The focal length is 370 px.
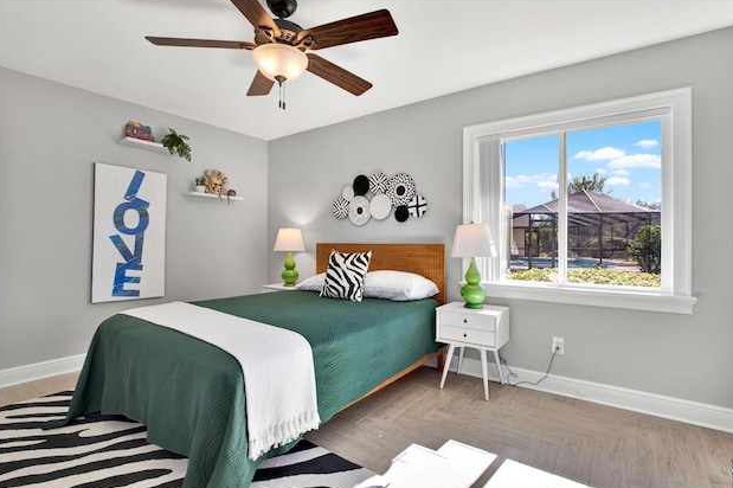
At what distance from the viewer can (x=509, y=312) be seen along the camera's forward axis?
300cm

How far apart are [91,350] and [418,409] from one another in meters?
2.12

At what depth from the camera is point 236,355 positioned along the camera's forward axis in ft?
5.40

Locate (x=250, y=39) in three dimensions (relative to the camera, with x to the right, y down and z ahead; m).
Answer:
(-0.76, -1.33, 2.43)

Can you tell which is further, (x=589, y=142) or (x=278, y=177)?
(x=278, y=177)

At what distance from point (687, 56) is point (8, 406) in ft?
16.4

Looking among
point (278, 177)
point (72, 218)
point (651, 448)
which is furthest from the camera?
point (278, 177)

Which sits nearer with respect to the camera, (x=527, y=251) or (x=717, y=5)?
(x=717, y=5)

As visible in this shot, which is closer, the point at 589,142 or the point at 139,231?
the point at 589,142

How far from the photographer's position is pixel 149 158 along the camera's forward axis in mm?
3728

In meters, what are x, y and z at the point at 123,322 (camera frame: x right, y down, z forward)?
(-1.46, 0.48, 2.24)

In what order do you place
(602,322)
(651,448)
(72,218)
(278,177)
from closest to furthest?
1. (651,448)
2. (602,322)
3. (72,218)
4. (278,177)

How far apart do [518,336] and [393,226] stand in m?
1.51

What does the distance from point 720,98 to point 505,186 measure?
1390mm

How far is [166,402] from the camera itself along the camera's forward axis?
1804 mm

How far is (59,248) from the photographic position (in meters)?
3.16

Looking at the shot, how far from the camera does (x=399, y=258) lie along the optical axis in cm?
358

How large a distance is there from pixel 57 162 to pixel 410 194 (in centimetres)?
306

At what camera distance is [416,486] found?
62.6 inches

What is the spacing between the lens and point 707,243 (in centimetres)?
229

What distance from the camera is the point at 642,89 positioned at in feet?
8.17

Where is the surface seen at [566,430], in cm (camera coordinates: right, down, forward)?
(120, 112, 222)

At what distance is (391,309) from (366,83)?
154 cm
